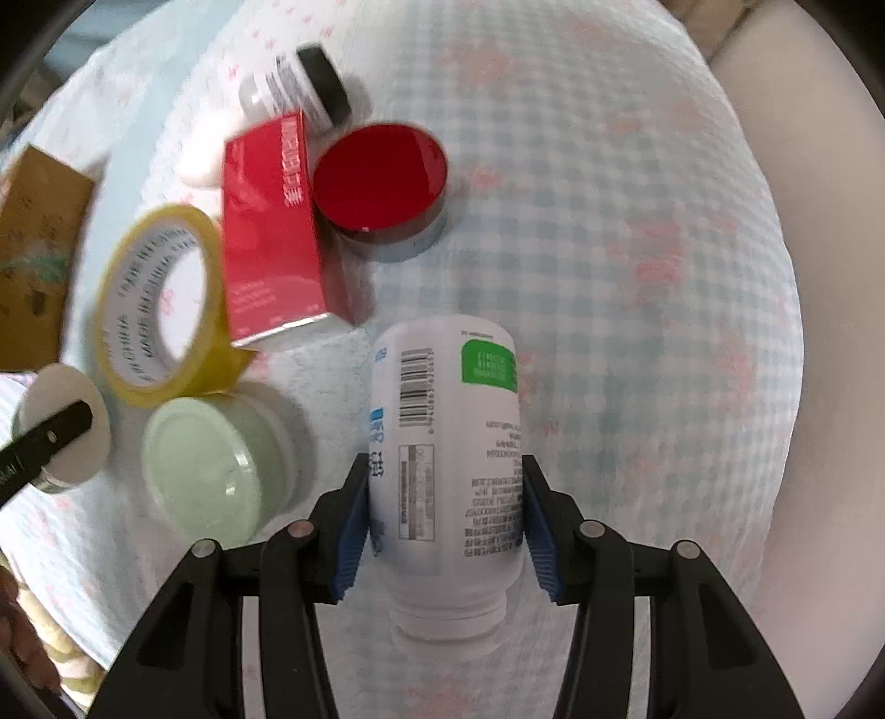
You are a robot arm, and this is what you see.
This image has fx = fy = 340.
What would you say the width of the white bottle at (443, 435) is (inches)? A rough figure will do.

Around 2in, I'd say.

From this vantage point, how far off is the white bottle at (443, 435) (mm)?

89mm or so.

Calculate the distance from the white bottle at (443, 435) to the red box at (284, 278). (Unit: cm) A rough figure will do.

Approximately 8cm.

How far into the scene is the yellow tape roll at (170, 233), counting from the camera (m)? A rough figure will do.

I'd estimate 0.12m.

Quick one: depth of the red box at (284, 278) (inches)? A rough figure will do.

The red box at (284, 278) sits about 4in away.

